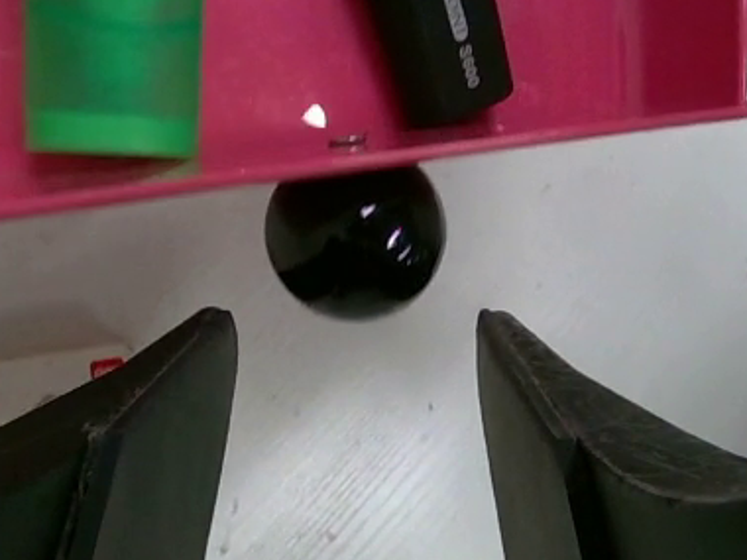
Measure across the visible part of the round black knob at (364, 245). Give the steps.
True size ≈ 3.0 cm
Endpoints: (270, 257), (445, 235)
Size in the image = √((445 − 270)² + (257 − 235)²) = 176 px
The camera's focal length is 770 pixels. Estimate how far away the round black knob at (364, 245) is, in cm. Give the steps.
Depth = focal length × true size ÷ size in the image = 770 × 3.0 ÷ 176 = 13.1 cm
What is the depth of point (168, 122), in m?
0.120
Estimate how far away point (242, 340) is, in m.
0.235
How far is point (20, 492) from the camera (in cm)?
6.4
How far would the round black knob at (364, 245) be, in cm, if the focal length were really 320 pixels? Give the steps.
Depth = focal length × true size ÷ size in the image = 320 × 3.0 ÷ 176 = 5.5 cm
